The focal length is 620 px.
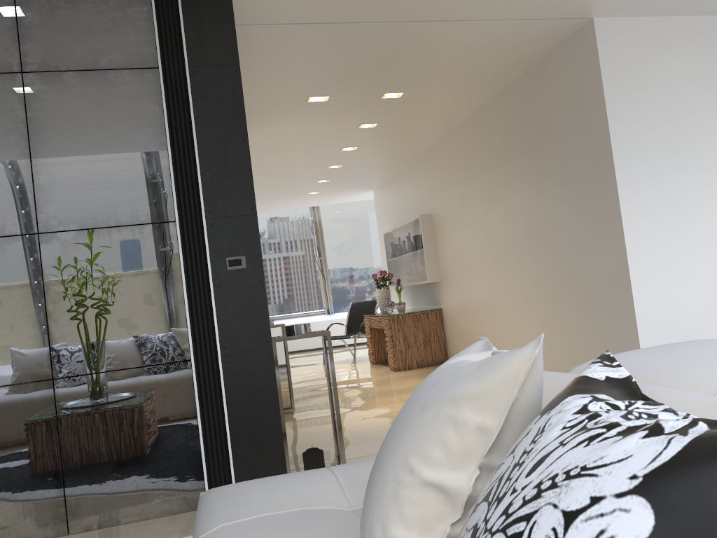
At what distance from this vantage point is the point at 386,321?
27.4ft

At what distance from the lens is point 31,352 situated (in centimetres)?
326

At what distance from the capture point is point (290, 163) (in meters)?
8.22

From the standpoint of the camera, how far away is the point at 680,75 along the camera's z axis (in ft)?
15.7

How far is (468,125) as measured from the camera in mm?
6982

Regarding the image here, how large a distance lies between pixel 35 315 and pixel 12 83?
1253mm

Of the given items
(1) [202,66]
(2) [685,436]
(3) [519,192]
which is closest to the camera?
(2) [685,436]

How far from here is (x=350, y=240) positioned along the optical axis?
44.3ft

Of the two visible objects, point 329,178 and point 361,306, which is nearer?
point 329,178

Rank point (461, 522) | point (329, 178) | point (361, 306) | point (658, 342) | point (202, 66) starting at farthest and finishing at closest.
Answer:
point (361, 306) > point (329, 178) > point (658, 342) > point (202, 66) > point (461, 522)

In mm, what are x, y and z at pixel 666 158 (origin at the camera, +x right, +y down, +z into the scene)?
(2328, -834, 4698)

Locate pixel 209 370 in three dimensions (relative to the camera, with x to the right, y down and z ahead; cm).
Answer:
(-83, 57, 346)

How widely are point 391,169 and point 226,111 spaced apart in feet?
19.8

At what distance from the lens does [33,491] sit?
321 cm

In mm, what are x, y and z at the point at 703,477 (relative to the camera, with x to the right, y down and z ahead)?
(286, 173, 515)

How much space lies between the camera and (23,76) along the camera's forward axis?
132 inches

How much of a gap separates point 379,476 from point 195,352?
2541 millimetres

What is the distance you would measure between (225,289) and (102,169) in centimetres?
93

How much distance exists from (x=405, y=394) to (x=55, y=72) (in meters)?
4.35

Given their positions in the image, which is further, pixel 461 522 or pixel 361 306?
pixel 361 306

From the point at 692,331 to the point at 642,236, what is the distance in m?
0.81

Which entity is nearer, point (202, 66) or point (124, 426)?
point (124, 426)

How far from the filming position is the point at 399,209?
9.78 metres
